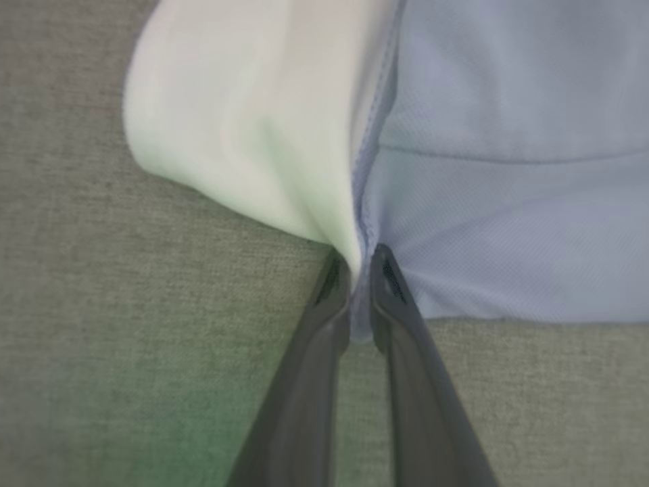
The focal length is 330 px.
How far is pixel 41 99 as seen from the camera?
0.314 ft

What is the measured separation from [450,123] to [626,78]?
0.07 meters

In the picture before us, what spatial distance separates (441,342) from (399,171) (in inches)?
2.06

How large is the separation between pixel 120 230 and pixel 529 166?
0.393ft

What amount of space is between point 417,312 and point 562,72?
0.09 meters

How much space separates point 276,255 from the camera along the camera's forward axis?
95mm

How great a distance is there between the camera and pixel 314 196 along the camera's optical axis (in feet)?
0.30

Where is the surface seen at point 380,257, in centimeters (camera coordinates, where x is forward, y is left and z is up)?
(8.9, -1.6, -0.4)

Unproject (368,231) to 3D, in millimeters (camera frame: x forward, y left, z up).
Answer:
(93, -13, 3)

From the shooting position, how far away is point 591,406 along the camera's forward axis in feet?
0.32

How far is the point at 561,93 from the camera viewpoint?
0.10 m

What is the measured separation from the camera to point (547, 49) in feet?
0.31

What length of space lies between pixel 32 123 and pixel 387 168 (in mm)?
103

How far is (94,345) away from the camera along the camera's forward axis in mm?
94

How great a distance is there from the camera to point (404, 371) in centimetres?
6.4

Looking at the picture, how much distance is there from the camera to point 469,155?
0.308 ft

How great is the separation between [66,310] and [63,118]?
0.05 metres

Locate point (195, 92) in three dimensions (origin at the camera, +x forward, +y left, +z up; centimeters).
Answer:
(9.0, 3.5, 4.1)
